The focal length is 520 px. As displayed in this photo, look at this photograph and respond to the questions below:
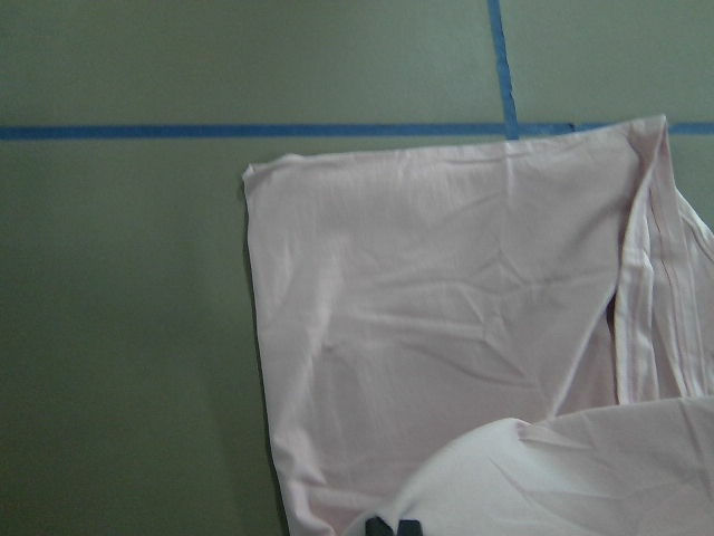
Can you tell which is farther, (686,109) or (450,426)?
(686,109)

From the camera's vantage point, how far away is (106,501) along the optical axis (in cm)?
30.8

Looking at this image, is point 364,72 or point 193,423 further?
point 364,72

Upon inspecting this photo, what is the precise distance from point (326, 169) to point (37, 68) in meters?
0.214

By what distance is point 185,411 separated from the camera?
324 mm

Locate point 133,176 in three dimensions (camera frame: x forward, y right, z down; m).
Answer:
(0.355, -0.153, -0.064)

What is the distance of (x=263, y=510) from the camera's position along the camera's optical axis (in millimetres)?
315

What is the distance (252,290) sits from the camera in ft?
1.142

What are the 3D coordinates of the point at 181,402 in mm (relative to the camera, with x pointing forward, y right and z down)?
(324, -110, 82)

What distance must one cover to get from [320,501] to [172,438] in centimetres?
9.9

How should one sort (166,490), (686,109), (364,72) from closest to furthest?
(166,490)
(364,72)
(686,109)

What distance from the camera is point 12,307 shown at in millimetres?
325

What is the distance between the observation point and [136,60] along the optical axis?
0.376 m

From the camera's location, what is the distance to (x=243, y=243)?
353mm

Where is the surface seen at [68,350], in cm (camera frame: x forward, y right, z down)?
(32.3, -18.0, 4.9)

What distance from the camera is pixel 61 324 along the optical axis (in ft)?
1.071

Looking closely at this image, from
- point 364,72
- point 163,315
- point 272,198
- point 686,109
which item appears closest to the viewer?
point 163,315

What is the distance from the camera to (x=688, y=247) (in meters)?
0.387

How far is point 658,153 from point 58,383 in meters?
0.453

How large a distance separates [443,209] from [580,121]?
0.144 meters

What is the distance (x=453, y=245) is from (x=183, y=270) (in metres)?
0.186

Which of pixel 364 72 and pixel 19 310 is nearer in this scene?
pixel 19 310

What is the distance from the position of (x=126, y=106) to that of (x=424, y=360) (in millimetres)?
274
